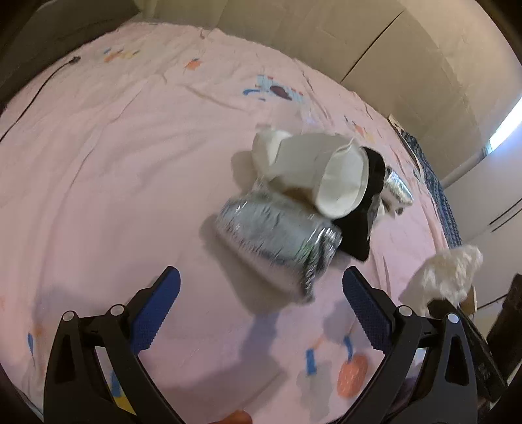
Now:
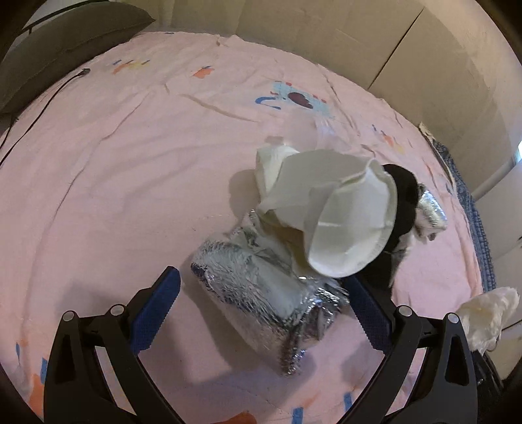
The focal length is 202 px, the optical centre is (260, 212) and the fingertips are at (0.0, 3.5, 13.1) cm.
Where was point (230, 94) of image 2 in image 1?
[221, 85]
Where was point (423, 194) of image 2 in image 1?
[390, 174]
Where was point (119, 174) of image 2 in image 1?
[132, 152]
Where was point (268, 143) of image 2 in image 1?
[259, 129]
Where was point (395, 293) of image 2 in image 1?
[372, 253]
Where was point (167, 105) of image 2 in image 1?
[166, 93]
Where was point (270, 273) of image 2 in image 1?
[286, 218]
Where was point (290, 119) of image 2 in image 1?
[275, 109]
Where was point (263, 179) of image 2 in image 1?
[264, 156]
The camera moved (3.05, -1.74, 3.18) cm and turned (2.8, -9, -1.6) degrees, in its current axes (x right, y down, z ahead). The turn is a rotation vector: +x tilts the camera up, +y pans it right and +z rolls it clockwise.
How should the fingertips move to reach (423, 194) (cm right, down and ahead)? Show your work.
Same point in image 1: (390, 174)
Lens distortion: too large to triangulate
Depth by eye ≈ 20.2 cm
Right of the camera ≈ 21.7 cm
Down from the camera ≈ -2.4 cm
Offset = (right, down, depth) − fingertips = (21.7, -2.4, 20.2) − (0.0, 3.5, 13.1) = (21.7, -5.9, 7.1) cm
Between the fingers? no
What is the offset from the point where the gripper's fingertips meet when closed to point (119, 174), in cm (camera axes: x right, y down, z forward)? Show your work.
Same point in image 1: (132, 152)
Lens distortion: too large to triangulate
Depth by eye ≈ 14.0 cm
Right of the camera ≈ -12.1 cm
Down from the camera ≈ -3.3 cm
Offset = (right, down, depth) − fingertips = (-12.1, -3.3, 14.0) − (0.0, 3.5, 13.1) = (-12.1, -6.8, 0.9) cm
Between the fingers? no
